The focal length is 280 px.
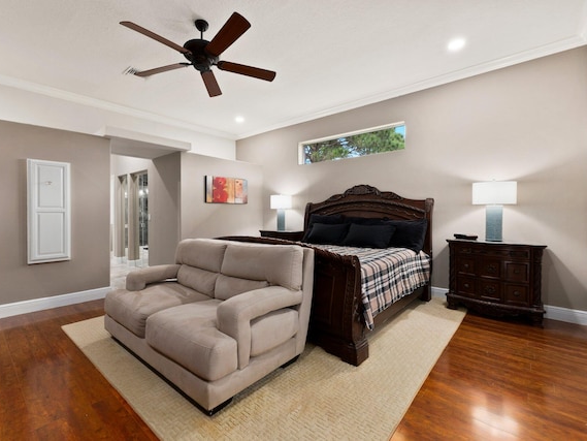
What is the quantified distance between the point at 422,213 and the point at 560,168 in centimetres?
146

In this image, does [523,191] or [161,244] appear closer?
[523,191]

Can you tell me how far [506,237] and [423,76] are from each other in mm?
2293

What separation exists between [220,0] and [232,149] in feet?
14.3

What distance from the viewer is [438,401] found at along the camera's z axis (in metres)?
1.84

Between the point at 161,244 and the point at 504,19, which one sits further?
the point at 161,244

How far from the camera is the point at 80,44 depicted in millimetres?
2968

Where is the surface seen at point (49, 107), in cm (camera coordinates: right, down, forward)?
(-357, -164, 397)

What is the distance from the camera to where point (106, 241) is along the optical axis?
4.06 metres

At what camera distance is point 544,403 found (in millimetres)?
1834

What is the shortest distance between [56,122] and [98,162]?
0.94 m

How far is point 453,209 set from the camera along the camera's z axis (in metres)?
3.88

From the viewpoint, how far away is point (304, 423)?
1.60m

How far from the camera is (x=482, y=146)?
12.0 ft

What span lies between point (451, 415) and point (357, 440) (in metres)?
0.63

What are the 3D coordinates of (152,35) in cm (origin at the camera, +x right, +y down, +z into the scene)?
(-109, -142, 213)

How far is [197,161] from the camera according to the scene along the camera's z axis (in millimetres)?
5079

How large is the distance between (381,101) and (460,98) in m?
1.10

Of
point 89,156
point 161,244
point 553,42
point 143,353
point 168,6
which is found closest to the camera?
point 143,353

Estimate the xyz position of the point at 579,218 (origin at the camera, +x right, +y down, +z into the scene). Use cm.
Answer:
(300, -2, 313)

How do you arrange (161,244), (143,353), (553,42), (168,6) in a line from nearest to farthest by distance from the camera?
(143,353) → (168,6) → (553,42) → (161,244)

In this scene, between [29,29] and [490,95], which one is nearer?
[29,29]

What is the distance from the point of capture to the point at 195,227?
5.08 metres
